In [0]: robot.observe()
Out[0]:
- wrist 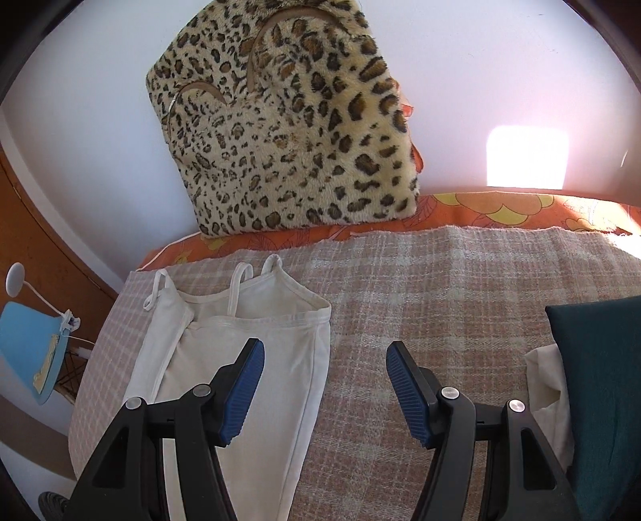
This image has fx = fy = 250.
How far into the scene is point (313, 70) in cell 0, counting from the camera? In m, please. About 0.192 m.
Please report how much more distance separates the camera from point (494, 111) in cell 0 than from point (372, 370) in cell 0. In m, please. About 0.040 m.
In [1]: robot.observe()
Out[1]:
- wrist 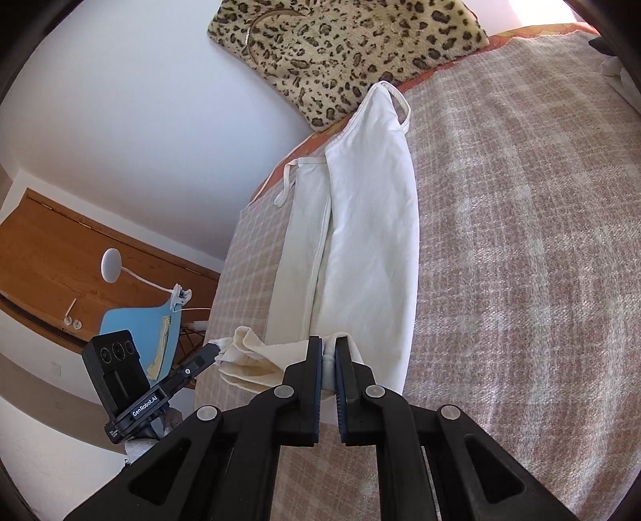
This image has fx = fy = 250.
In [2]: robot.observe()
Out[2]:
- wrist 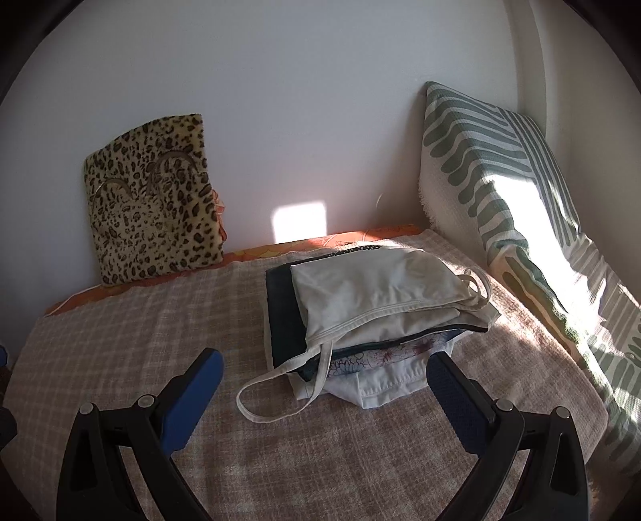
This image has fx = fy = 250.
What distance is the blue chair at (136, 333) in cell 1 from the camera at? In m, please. About 0.857 m.
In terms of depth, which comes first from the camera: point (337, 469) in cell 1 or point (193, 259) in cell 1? Point (337, 469) in cell 1.
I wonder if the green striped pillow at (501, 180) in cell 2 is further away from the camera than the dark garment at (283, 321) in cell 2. Yep.
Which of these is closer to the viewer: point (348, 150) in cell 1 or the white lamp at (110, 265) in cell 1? Point (348, 150) in cell 1.
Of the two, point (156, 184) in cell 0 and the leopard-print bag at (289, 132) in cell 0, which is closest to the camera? The leopard-print bag at (289, 132) in cell 0.
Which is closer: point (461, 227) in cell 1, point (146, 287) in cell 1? Point (461, 227) in cell 1.
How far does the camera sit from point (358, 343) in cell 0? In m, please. About 0.180 m.
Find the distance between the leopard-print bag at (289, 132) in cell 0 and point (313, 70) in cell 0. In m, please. About 0.084 m.
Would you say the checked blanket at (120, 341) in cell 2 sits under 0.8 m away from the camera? Yep.
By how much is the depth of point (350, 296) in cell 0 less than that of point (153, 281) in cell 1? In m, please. 1.112 m.
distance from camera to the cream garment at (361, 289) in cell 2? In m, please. About 0.302 m.
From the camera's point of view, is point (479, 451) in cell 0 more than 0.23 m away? Nope.
